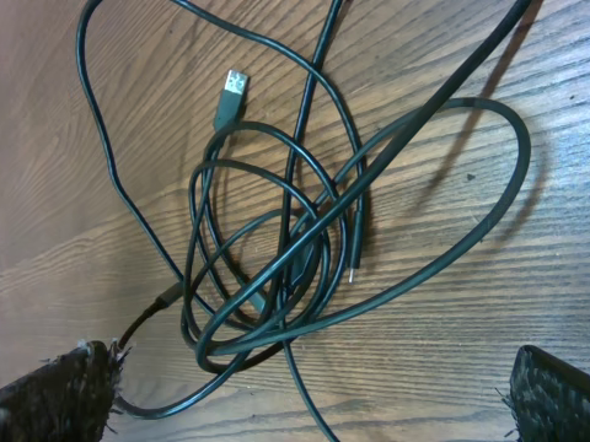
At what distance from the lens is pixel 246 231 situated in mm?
264

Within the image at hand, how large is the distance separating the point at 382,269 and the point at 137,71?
0.277m

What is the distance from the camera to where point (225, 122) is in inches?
10.45

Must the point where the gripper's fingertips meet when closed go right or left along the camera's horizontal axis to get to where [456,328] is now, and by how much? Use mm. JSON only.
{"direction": "right", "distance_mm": 70}

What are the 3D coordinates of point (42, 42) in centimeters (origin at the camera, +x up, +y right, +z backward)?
(21.2, -29.8, -48.5)

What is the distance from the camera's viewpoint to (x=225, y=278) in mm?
294

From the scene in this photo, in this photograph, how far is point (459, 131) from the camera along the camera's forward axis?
172 mm

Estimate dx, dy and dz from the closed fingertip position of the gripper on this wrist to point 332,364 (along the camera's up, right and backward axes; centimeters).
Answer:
(-5.0, 1.7, -14.0)

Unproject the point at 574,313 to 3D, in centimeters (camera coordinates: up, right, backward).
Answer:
(-3.7, 11.0, -14.9)

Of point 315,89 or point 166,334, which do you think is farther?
point 166,334

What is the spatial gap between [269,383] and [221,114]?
0.183 meters

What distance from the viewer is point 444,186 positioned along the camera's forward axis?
0.588 feet

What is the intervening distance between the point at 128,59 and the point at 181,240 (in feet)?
0.552

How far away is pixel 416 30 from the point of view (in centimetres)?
18.1

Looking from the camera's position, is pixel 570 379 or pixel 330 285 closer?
pixel 570 379

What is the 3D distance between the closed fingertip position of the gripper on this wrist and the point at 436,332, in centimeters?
11.5

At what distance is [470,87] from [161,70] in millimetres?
248

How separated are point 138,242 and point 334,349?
8.93 inches

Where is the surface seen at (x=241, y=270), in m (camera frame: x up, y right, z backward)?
(-0.035, -0.037, -0.281)

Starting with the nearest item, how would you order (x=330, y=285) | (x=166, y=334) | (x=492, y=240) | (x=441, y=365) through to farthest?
(x=492, y=240), (x=441, y=365), (x=330, y=285), (x=166, y=334)

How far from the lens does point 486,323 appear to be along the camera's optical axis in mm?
172

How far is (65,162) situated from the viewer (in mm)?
472

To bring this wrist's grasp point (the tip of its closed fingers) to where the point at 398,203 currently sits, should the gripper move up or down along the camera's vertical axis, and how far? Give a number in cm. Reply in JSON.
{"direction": "up", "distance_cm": 4.3}

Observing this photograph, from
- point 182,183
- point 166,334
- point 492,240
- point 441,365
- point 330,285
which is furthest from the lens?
point 166,334

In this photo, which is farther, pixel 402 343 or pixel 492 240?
pixel 402 343

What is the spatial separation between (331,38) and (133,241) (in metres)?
0.266

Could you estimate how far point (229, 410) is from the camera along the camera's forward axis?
0.308 metres
